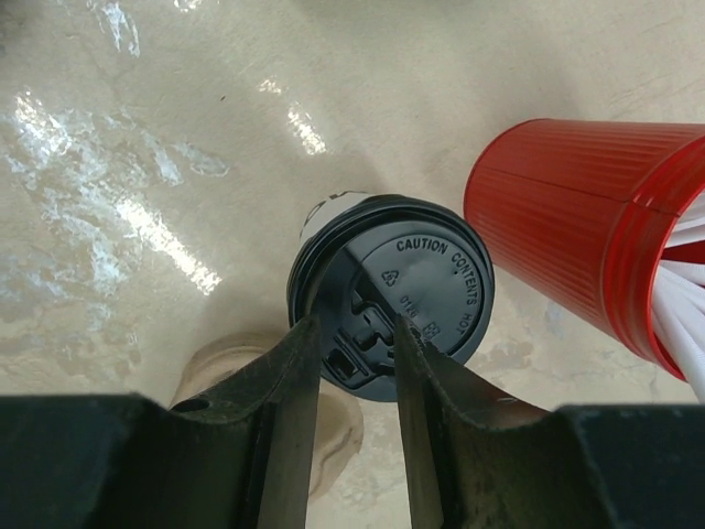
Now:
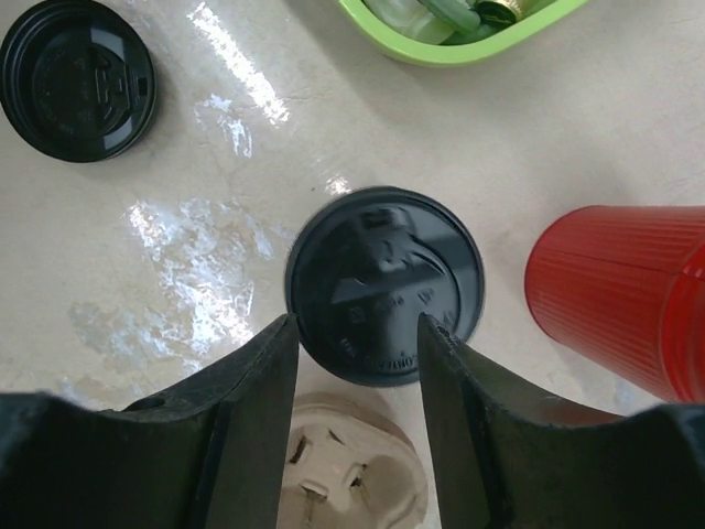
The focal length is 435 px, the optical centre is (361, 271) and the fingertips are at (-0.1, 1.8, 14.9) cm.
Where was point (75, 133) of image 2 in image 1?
out of view
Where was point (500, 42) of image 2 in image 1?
out of view
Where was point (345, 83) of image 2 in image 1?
out of view
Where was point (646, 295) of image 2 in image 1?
[590, 223]
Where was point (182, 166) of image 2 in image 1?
[47, 66]
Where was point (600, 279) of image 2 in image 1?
[544, 204]
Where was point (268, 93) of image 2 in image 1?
out of view
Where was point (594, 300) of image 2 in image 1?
[535, 227]
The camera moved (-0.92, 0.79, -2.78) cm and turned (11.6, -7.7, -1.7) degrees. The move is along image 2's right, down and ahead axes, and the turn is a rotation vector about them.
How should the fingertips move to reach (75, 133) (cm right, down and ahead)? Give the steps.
In image 1: out of view, so can't triangulate
Estimated depth ≈ 26.6 cm
Right of the camera ≈ -17.8 cm
Down from the camera ≈ -8.5 cm
Offset = (right, down, depth) - fingertips = (-17.8, -8.5, 26.6) - (-0.1, 1.8, 14.9) = (-17.7, -10.3, 11.7) cm
Between the fingers? no
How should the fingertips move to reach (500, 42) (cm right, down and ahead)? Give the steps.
In image 1: out of view, so can't triangulate
Estimated depth ≈ 21.1 cm
Right of the camera = (x - centre x) × depth / focal length = (500 - 361) × 21.1 / 435 = 6.7 cm
Down from the camera = (y - centre y) × depth / focal length = (42 - 271) × 21.1 / 435 = -11.1 cm
Offset = (right, down, depth) - fingertips = (6.7, -11.1, 21.1) - (-0.1, 1.8, 14.9) = (6.8, -12.9, 6.2) cm
Between the fingers? no
